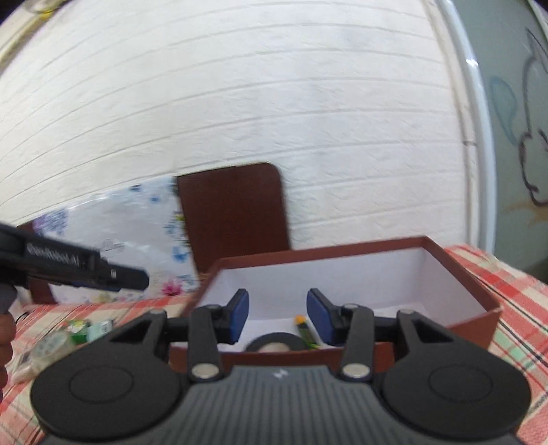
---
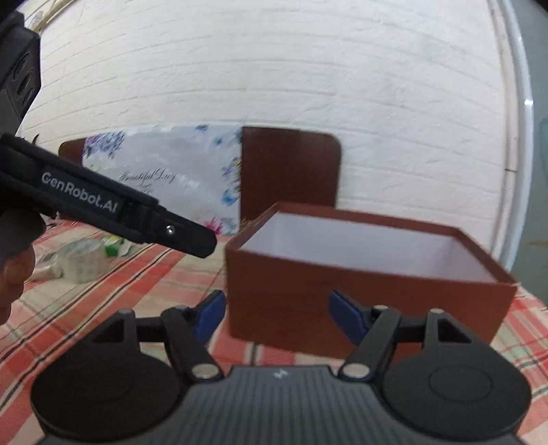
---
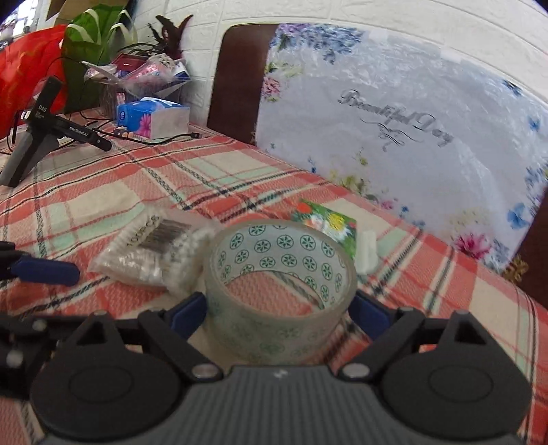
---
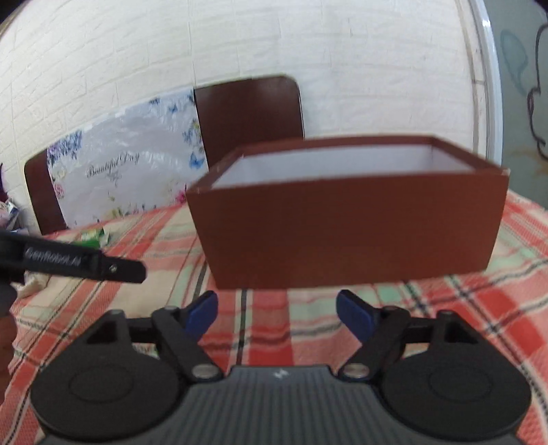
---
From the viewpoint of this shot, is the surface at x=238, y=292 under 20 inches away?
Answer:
Yes.
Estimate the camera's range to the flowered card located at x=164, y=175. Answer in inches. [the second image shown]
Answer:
20.0 inches.
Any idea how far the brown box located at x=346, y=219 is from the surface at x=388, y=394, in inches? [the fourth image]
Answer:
5.6 inches.
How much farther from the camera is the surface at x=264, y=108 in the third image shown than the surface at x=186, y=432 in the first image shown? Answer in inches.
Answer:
14.3 inches.
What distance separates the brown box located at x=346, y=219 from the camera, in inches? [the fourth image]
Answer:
7.0 inches.
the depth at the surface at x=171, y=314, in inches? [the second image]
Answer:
3.4 inches.
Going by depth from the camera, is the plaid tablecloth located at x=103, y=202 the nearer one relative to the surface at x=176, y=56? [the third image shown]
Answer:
Yes.
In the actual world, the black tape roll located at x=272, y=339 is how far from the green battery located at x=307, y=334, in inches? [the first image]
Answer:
1.7 inches.
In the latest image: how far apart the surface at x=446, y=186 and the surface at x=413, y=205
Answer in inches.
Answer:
1.2 inches.
